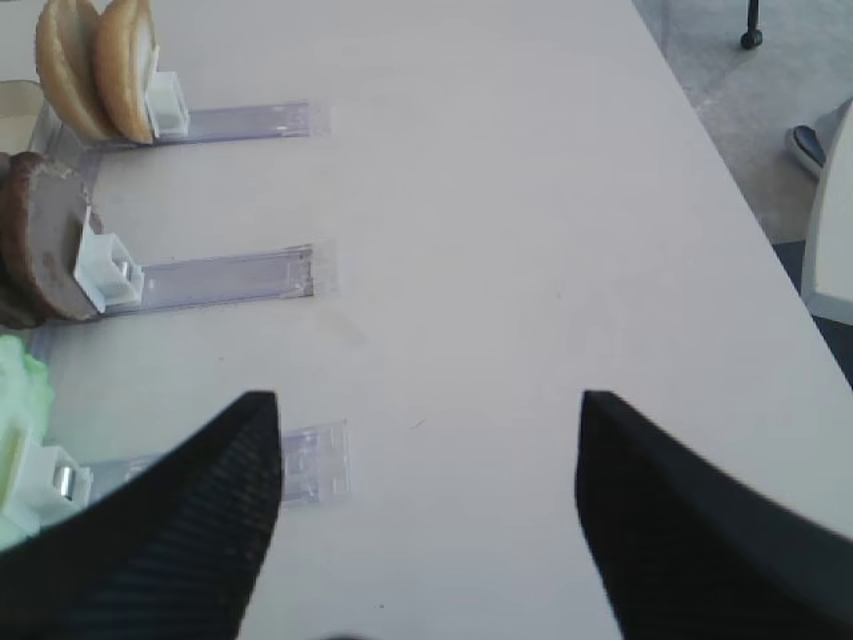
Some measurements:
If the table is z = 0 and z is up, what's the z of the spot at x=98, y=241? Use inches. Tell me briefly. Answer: Its height is 1.7 inches.
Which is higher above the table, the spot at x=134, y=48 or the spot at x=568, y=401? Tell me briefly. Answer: It's the spot at x=134, y=48.
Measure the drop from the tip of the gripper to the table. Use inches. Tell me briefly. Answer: I'd estimate 7.8 inches.
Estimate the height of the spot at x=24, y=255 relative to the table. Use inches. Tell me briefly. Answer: It's 3.2 inches up.
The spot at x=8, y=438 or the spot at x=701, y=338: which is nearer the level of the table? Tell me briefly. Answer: It's the spot at x=701, y=338.
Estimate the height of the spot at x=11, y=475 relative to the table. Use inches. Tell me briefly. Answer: Its height is 2.3 inches.
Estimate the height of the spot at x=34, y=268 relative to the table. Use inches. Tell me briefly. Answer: It's 2.9 inches up.
